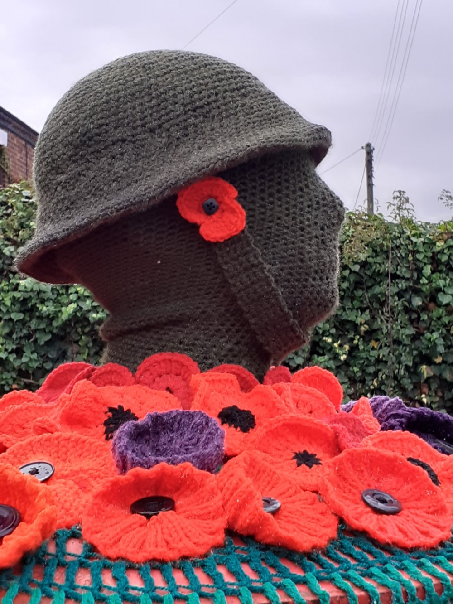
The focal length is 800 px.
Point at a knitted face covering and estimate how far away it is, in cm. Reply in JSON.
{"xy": [220, 277], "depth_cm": 68.0}
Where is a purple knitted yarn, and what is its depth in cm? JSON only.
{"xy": [170, 442], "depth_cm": 58.2}
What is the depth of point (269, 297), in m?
0.67
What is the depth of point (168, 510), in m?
0.53
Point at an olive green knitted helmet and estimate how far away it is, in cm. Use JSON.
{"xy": [149, 142], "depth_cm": 66.2}
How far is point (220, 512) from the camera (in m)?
0.53
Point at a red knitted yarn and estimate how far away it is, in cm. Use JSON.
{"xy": [163, 527], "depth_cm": 51.3}
